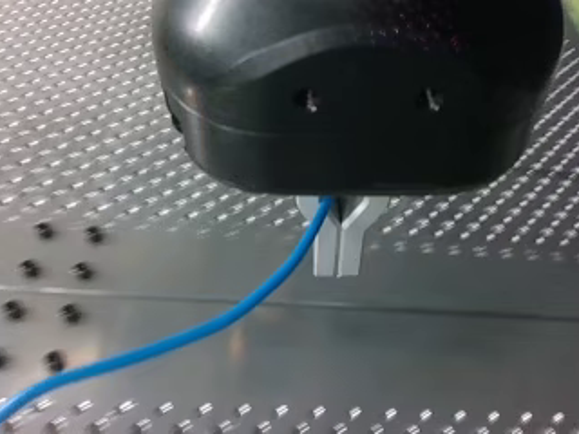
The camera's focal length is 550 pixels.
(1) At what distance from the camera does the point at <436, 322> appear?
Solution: 34.5 cm
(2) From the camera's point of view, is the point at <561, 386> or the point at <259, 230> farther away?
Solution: the point at <259, 230>
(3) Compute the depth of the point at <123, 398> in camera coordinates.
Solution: 28.1 cm
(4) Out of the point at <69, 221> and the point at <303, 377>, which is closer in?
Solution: the point at <303, 377>
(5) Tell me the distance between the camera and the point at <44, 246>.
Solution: 34.3 cm
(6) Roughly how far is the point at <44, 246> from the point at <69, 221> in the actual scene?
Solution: 2.5 cm
